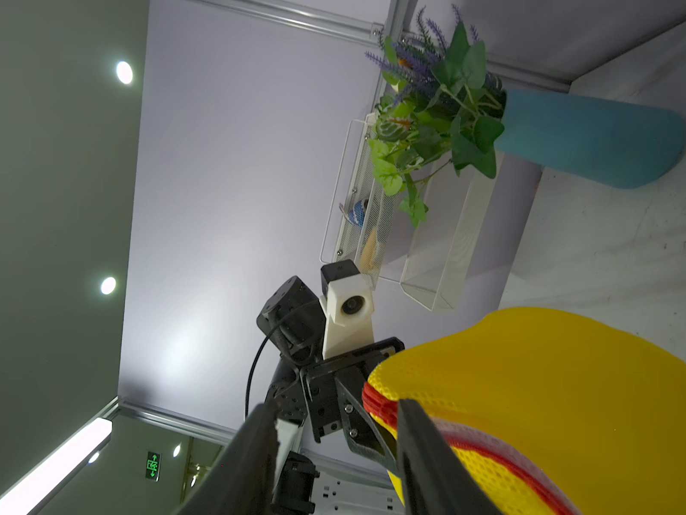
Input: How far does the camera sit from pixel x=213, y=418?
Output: ~850 millimeters
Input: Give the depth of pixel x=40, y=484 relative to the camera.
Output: ~593 millimeters
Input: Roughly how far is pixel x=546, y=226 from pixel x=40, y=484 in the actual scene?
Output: ~1158 millimeters
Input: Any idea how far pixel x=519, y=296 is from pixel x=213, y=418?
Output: ~871 millimeters
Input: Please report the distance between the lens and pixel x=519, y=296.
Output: ~630 millimeters
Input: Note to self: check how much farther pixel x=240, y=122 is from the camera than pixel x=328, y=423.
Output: ~409 millimeters
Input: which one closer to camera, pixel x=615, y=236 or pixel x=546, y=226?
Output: Pixel x=615, y=236
